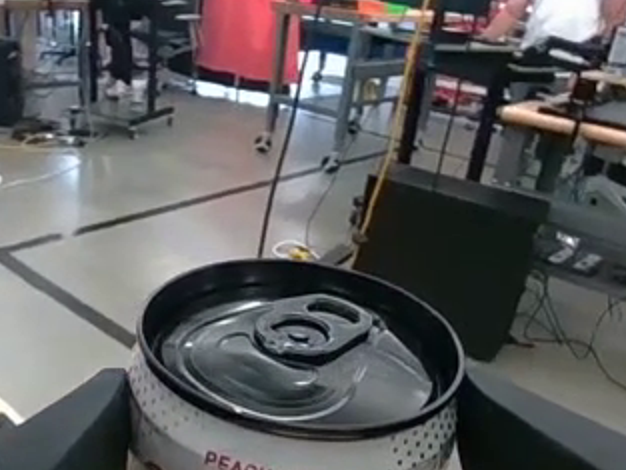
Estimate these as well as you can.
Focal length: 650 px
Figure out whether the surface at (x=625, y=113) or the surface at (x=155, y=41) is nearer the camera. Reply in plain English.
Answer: Should be the surface at (x=625, y=113).
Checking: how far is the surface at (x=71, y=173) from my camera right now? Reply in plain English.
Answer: About 3.65 m from the camera.
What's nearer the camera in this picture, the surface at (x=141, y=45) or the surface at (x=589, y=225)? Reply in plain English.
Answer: Looks like the surface at (x=589, y=225).
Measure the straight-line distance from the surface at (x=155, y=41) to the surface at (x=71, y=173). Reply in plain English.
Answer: Approximately 1.50 m.
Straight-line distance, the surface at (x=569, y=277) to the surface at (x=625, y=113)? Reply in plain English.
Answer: Roughly 0.62 m.
